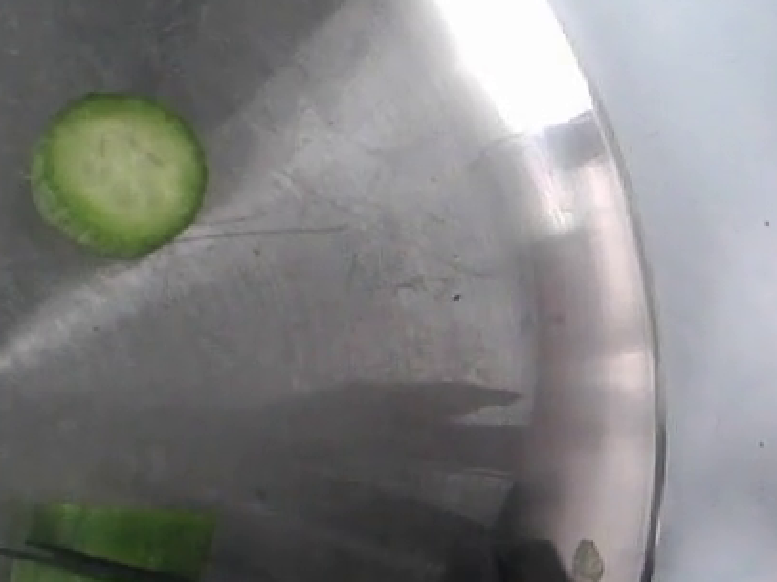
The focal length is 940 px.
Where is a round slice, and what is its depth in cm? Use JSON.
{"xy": [119, 161], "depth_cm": 14.8}
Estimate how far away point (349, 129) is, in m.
0.18
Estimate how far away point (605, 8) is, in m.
0.23
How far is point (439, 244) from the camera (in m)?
0.19
